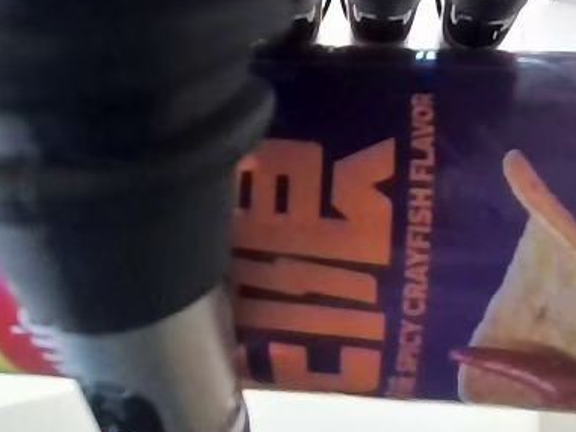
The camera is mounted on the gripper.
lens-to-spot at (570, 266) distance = 7.6 centimetres
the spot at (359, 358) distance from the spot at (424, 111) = 4.5 centimetres
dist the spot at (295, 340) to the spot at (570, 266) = 4.9 centimetres
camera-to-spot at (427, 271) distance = 7.8 centimetres
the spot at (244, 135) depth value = 5.8 centimetres
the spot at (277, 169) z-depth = 8.0 centimetres
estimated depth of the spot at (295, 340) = 8.1 centimetres
